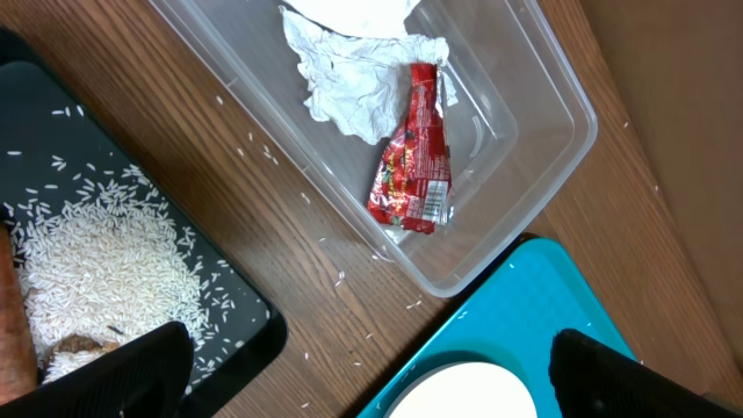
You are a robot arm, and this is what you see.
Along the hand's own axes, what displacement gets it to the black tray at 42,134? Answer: 216 mm to the left, 10 mm up and 170 mm forward
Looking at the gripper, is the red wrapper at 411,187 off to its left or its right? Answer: Right
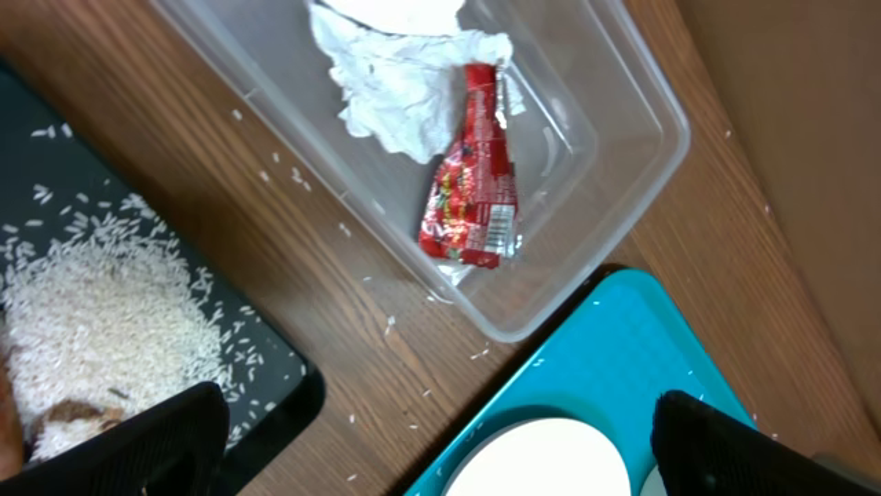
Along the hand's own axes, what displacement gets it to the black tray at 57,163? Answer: 213 mm to the left, 7 mm up and 170 mm forward
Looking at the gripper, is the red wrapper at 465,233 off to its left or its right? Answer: Right
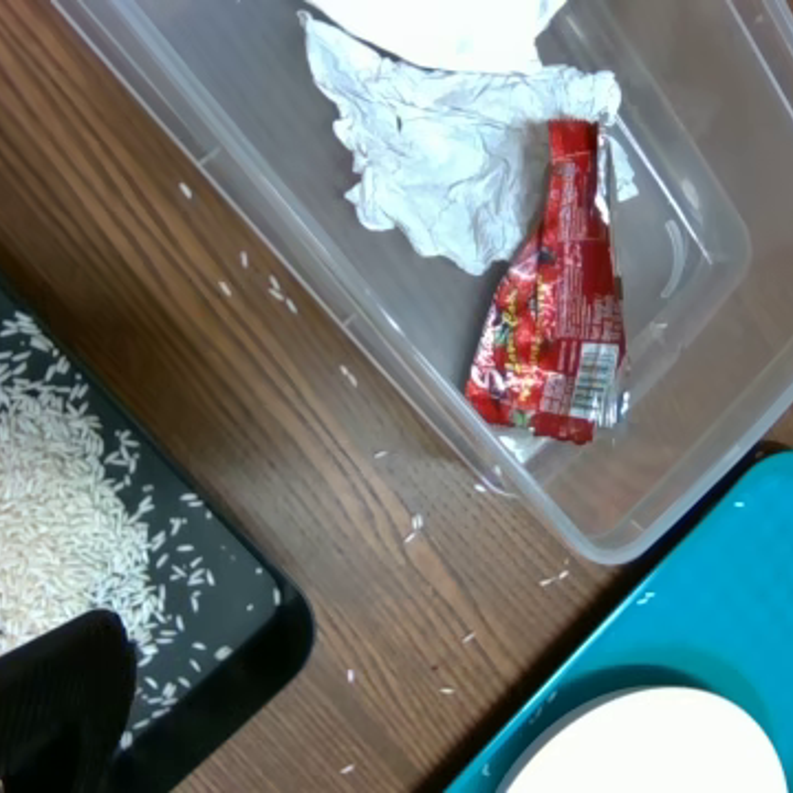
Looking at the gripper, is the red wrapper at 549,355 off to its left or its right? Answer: Right
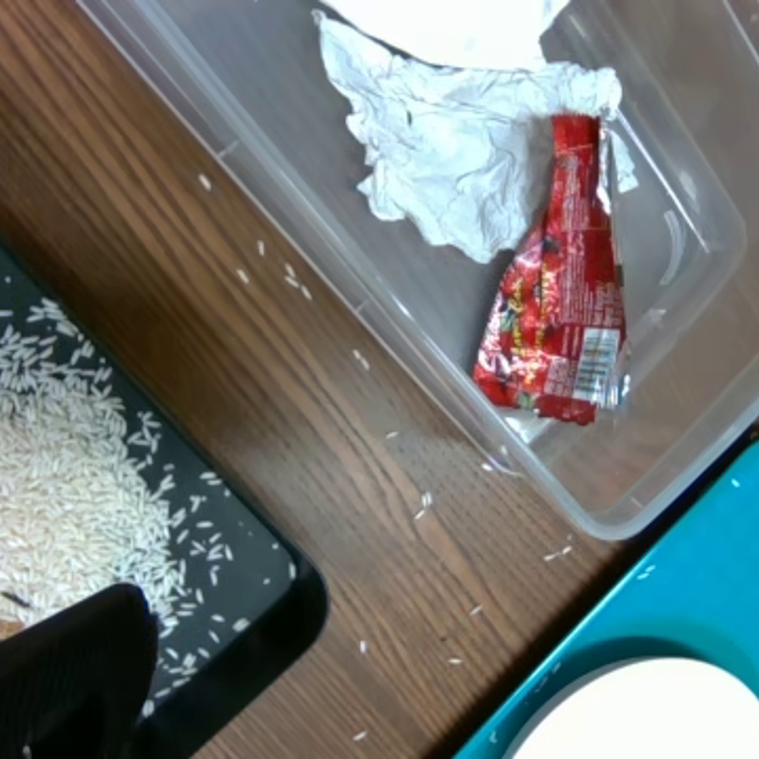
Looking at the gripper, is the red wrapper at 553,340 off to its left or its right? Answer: Right
